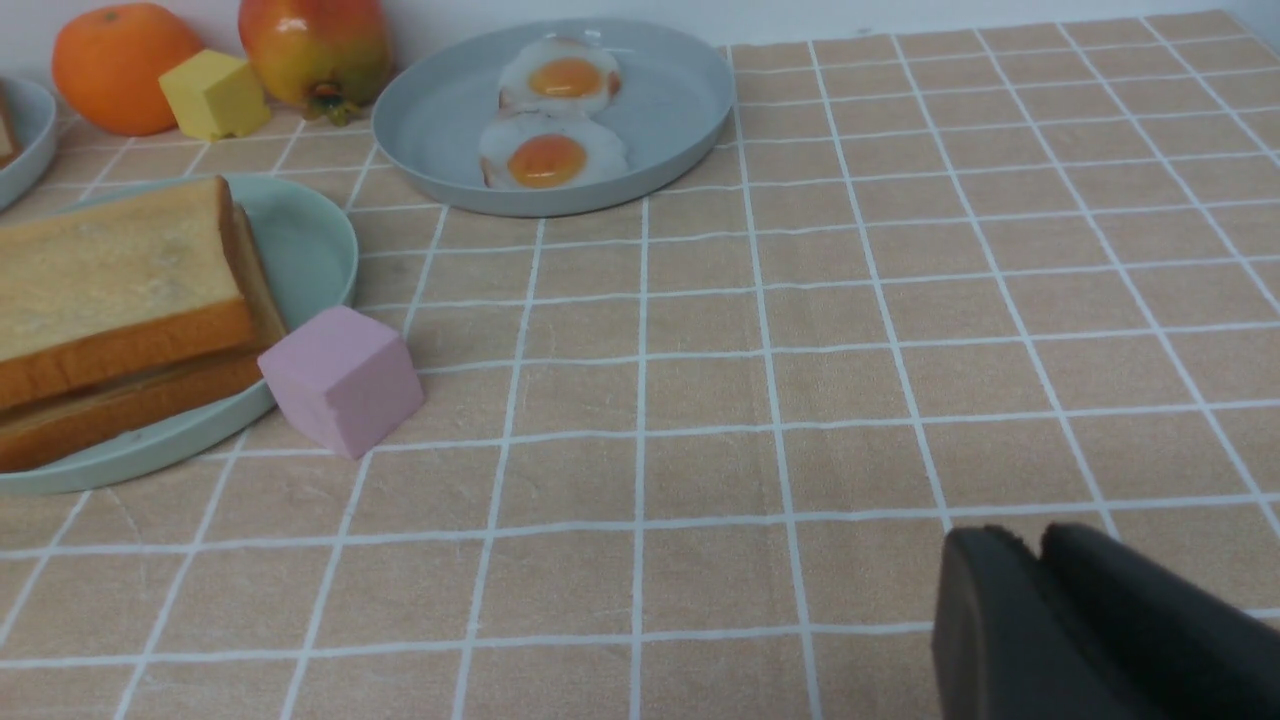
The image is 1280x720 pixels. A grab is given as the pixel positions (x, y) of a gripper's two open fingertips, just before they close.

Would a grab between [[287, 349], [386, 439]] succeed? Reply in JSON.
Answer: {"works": false, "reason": "blocked"}

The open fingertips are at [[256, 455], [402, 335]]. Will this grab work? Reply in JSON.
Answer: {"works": true}

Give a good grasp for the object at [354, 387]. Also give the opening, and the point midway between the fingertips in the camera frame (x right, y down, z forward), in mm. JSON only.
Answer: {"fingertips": [[273, 471], [442, 350]], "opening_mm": 75, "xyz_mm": [-106, 11, 326]}

